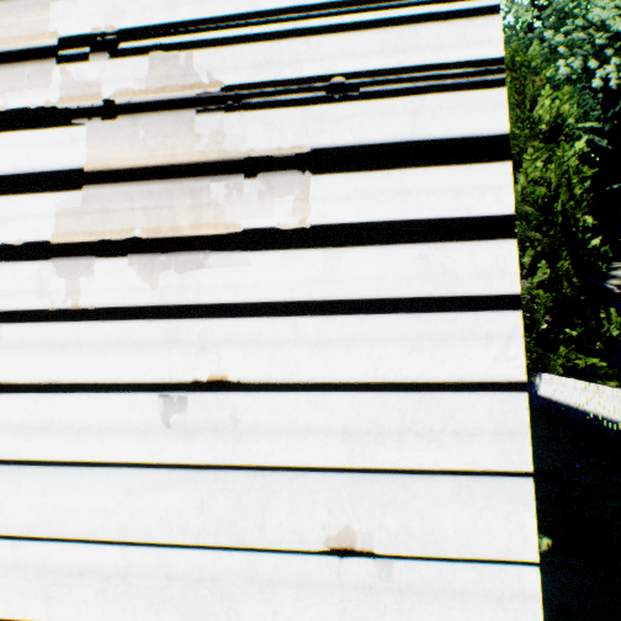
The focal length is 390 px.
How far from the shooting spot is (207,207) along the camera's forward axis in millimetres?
1248

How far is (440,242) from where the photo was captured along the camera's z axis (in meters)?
1.14

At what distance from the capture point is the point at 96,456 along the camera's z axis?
1.25 m

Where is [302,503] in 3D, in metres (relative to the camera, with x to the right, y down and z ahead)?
(-0.02, 0.55, 1.15)

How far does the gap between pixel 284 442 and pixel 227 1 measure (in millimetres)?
1434

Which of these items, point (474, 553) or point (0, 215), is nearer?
point (474, 553)

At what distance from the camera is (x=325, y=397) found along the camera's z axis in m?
1.16

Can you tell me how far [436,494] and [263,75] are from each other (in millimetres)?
1368

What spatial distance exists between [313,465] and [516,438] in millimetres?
567

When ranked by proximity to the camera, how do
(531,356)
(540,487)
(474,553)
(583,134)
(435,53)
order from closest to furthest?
(474,553)
(435,53)
(540,487)
(531,356)
(583,134)

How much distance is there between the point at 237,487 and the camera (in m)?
1.18

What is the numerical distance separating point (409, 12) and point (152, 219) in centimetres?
104

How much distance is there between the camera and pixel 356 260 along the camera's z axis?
3.84 ft

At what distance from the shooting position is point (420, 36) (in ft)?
3.89

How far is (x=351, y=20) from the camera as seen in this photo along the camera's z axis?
122 cm

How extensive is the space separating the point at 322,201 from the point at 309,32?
560mm

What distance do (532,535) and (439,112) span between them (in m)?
1.21

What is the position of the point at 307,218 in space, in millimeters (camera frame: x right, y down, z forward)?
(-9, -282, 1200)

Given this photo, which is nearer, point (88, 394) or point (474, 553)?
point (474, 553)

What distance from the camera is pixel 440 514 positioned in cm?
109

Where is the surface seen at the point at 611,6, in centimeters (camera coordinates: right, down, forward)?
(875, -882, 1108)

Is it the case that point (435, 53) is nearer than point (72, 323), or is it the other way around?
point (435, 53)

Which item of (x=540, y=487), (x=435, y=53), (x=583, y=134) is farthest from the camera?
(x=583, y=134)
